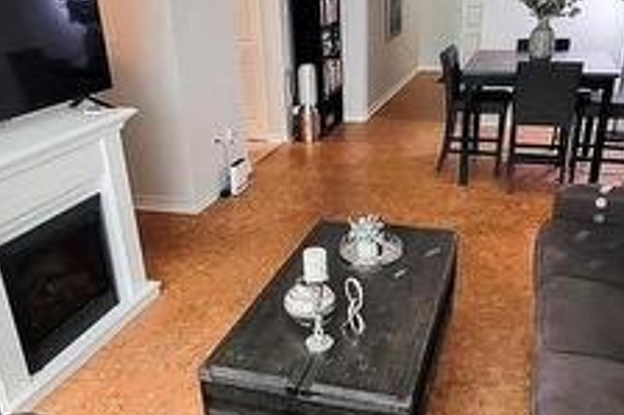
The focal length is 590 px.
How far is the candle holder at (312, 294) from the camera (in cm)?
190.7
